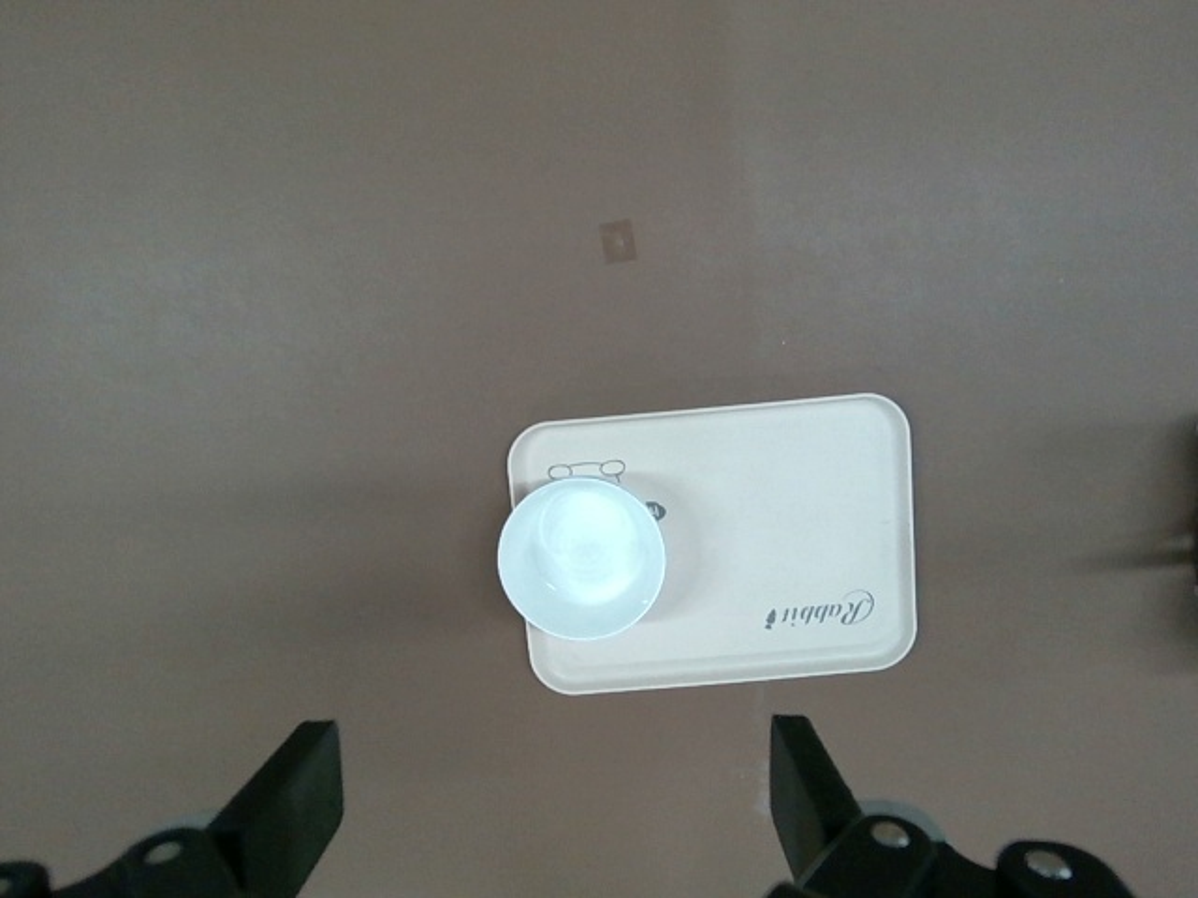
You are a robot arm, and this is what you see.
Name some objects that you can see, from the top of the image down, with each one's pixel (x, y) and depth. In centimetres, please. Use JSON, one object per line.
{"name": "white rectangular tray", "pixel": [787, 528], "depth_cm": 56.1}
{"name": "white bowl", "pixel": [581, 558], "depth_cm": 55.4}

